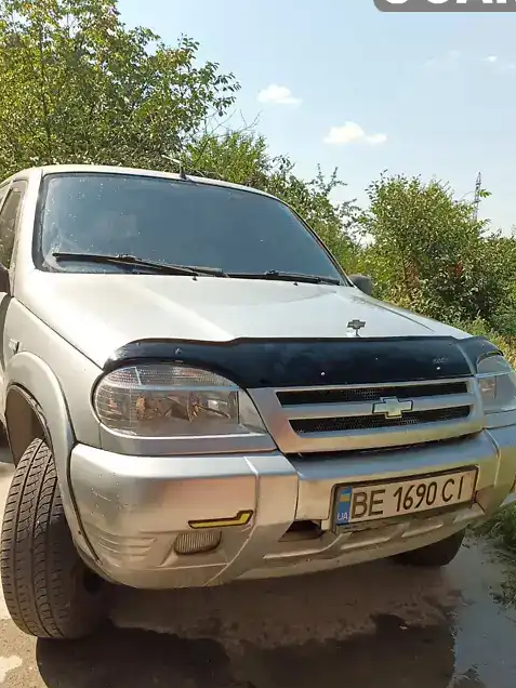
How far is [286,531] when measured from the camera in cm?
156

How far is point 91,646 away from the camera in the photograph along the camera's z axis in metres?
2.04

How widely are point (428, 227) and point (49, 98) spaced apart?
5.43m

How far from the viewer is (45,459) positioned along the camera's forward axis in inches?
76.9

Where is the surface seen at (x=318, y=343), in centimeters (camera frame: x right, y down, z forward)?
(17, 0, 172)

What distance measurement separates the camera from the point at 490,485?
1.92 meters

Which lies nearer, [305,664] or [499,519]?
[305,664]

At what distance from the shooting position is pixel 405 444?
5.77ft

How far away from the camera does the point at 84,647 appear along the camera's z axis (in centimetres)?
203

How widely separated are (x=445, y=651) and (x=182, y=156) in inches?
333

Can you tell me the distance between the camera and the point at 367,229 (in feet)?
31.7

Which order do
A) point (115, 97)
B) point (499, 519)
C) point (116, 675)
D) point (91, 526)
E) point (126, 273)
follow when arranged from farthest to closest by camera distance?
1. point (115, 97)
2. point (499, 519)
3. point (126, 273)
4. point (116, 675)
5. point (91, 526)

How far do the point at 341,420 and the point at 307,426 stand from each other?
111 millimetres

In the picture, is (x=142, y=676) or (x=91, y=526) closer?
(x=91, y=526)

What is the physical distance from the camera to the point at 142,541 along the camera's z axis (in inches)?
57.2

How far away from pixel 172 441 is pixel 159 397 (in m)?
0.12

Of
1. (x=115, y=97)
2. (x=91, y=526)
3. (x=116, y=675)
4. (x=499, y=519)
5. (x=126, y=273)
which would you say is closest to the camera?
(x=91, y=526)

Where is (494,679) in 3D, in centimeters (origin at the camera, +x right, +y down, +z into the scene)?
(79, 113, 201)

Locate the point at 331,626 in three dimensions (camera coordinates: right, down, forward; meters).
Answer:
(0.28, 1.07, 2.27)

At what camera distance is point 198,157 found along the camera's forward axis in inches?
387

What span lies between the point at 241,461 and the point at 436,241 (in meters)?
8.02

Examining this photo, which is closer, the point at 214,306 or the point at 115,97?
the point at 214,306

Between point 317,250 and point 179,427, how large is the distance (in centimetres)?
181
